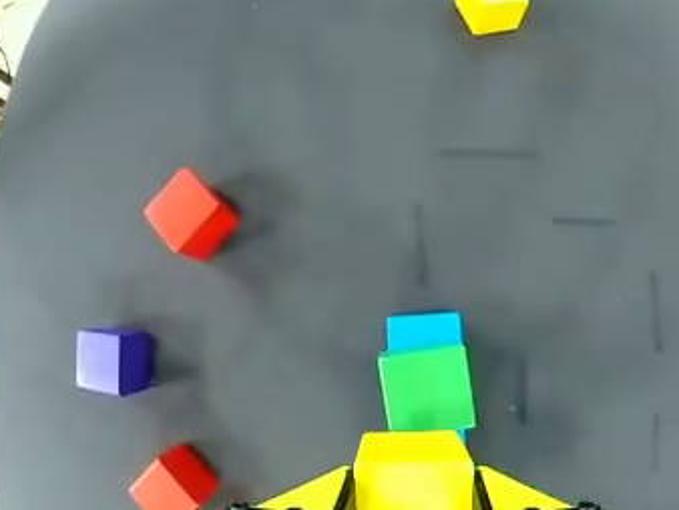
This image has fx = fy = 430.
Query: Any idea how far the surface at x=270, y=398 is from the surface at x=330, y=468?
Result: approximately 4.5cm
Query: Need depth of the surface at x=414, y=454 from the camera.
Result: approximately 10.2cm
Query: depth of the surface at x=270, y=398
Result: approximately 19.8cm
